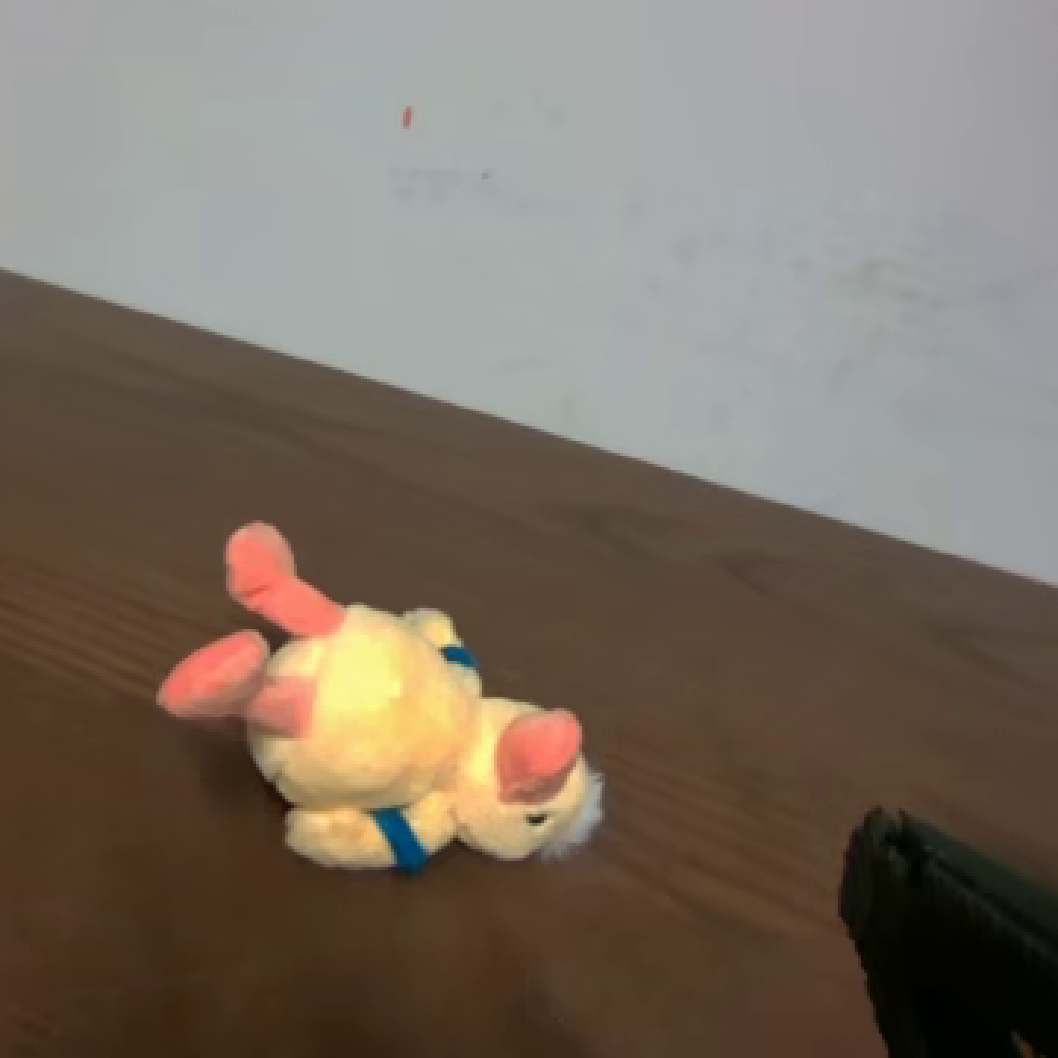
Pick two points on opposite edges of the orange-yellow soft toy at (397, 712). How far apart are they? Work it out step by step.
True size ≈ 9.2 cm
Opposite edges: (320, 863), (447, 618)
Size in the image = sqrt((447 - 320)^2 + (863 - 618)^2) = 276 px
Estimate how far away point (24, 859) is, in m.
0.282
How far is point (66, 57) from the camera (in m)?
0.599
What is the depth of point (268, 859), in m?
0.299
